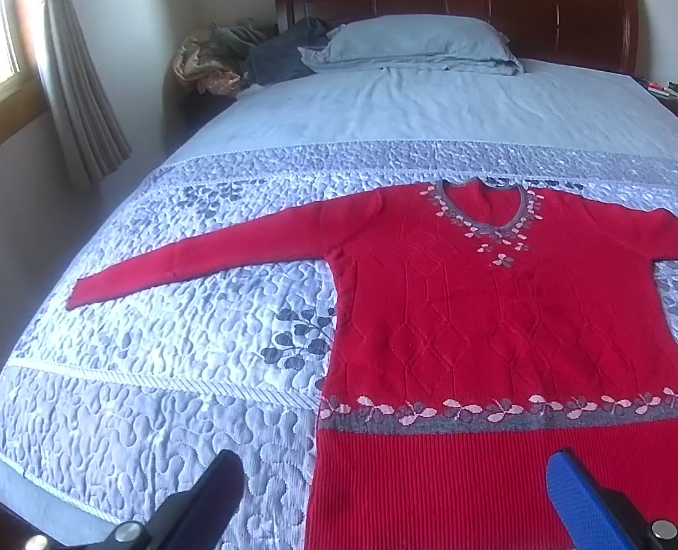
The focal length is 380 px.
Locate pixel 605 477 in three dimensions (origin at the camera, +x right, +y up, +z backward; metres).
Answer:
(0.224, -0.164, -0.225)

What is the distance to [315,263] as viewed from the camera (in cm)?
52.0

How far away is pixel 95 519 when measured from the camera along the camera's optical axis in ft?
0.88

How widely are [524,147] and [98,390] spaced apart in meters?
0.90

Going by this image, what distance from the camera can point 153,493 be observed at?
0.28 metres

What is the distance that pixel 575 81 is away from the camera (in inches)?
45.38

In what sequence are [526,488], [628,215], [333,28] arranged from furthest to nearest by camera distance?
[333,28] → [628,215] → [526,488]

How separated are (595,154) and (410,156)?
43.8 centimetres

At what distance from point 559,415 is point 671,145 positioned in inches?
39.41

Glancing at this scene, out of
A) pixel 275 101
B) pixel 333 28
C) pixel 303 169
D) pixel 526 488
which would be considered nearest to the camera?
pixel 526 488

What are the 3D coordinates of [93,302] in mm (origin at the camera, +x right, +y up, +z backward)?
(-398, -24, -516)

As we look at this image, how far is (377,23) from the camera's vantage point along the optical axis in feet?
4.38

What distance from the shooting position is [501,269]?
0.45 metres

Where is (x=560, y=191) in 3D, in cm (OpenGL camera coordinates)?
(38.7, 16.8, -58.6)

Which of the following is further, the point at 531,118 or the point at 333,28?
the point at 333,28

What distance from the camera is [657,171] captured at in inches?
24.16

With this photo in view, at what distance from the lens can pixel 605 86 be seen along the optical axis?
3.687 ft

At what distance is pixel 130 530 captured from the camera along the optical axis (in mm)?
63

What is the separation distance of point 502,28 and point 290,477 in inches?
77.25

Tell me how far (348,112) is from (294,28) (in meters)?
0.95

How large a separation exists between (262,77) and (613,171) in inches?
51.72

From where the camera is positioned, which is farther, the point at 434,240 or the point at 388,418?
the point at 434,240

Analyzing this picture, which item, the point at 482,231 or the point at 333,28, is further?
the point at 333,28
